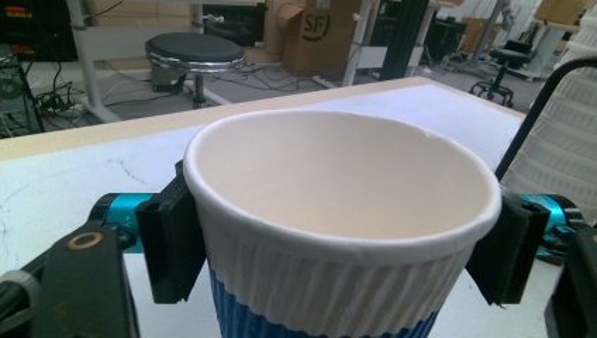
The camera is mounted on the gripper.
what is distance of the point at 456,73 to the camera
3.45 m
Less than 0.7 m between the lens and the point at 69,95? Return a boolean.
false
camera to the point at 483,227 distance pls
0.06 m
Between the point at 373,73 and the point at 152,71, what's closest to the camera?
the point at 152,71
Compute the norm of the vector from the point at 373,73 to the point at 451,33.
2.09 m
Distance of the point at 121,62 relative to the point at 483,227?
2.52 m
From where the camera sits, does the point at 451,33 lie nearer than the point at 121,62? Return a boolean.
false
